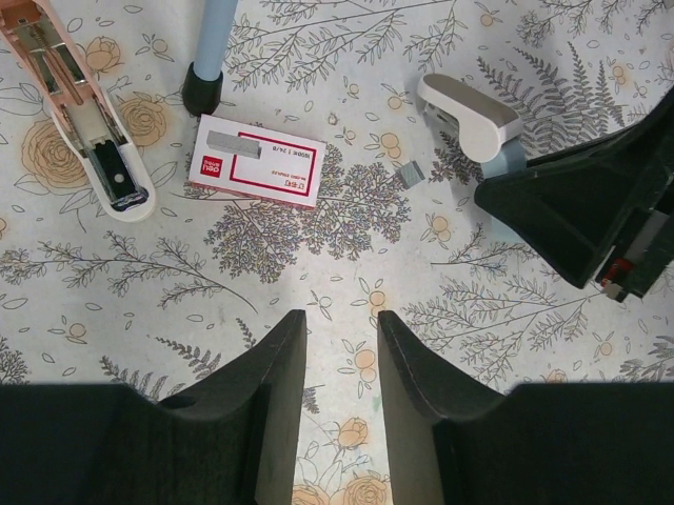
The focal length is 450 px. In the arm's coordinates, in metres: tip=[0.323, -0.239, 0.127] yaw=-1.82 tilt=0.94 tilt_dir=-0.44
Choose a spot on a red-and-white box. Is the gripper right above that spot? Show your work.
Red-and-white box: at (278, 176)
Going straight down, the gripper lands at: (295, 298)
Error right in the picture ≈ -0.012 m
Error up in the picture ≈ 0.067 m
Picture right, in the arm's axes = (cos(yaw), sin(yaw)) = (cos(-1.82), sin(-1.82)) = (-0.247, -0.969)
Picture up, in the arm's axes = (-sin(yaw), cos(yaw)) = (0.969, -0.247)
Move = error right × picture right + error up × picture up = -0.012 × (-0.247, -0.969) + 0.067 × (0.969, -0.247) = (0.068, -0.005) m
New position = tip + move = (0.323, -0.239) + (0.068, -0.005) = (0.391, -0.244) m
Length of the move = √(0.068² + (-0.005)²) = 0.068 m
Lined up (within 0.02 m)? 0.068 ≥ 0.02, so no
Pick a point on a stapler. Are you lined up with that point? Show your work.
Stapler: at (27, 23)
Going straight down, the gripper lands at: (295, 298)
Error right in the picture ≈ -0.117 m
Error up in the picture ≈ 0.115 m
Picture right, in the arm's axes = (cos(yaw), sin(yaw)) = (cos(-1.82), sin(-1.82)) = (-0.247, -0.969)
Picture up, in the arm's axes = (-sin(yaw), cos(yaw)) = (0.969, -0.247)
Move = error right × picture right + error up × picture up = -0.117 × (-0.247, -0.969) + 0.115 × (0.969, -0.247) = (0.140, 0.085) m
New position = tip + move = (0.323, -0.239) + (0.140, 0.085) = (0.463, -0.154) m
Length of the move = √(0.140² + 0.085²) = 0.164 m
Lined up (within 0.02 m)? 0.164 ≥ 0.02, so no
